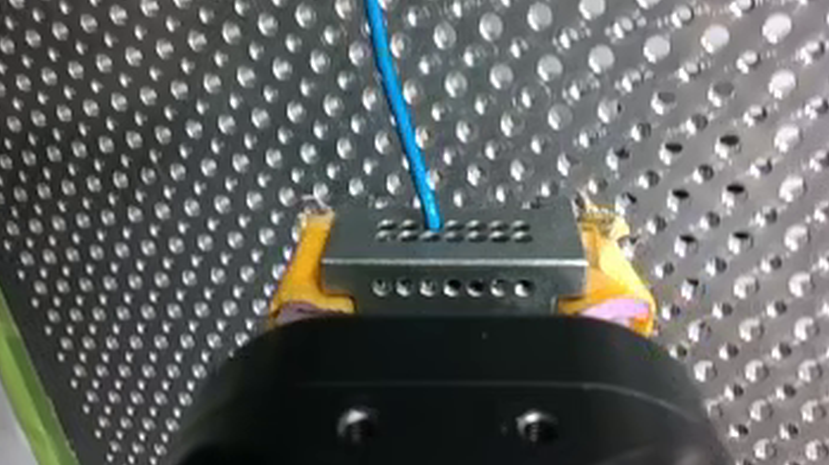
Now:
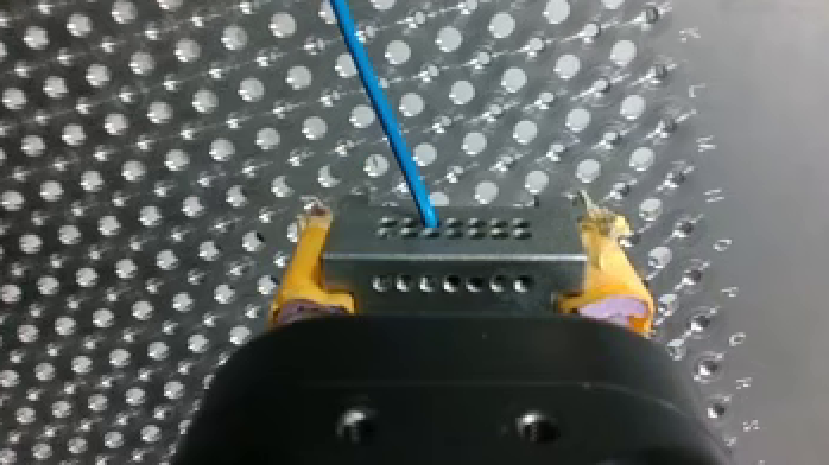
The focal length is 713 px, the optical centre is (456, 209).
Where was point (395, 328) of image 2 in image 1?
on the gripper
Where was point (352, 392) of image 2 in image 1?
on the gripper
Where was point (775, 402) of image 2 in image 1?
out of view
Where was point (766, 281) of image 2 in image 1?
out of view
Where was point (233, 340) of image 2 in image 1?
out of view
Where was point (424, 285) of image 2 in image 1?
moved
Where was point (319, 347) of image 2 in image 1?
on the gripper
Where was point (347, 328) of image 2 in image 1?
on the gripper
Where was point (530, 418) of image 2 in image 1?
on the gripper
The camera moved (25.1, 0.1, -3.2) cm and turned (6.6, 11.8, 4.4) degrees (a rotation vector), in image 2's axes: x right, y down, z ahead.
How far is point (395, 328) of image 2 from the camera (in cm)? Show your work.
In image 1: it moves with the camera, so can't triangulate
Depth ~ 8.7 cm
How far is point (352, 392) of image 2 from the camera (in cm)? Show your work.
In image 1: it moves with the camera, so can't triangulate
Depth ~ 7.8 cm
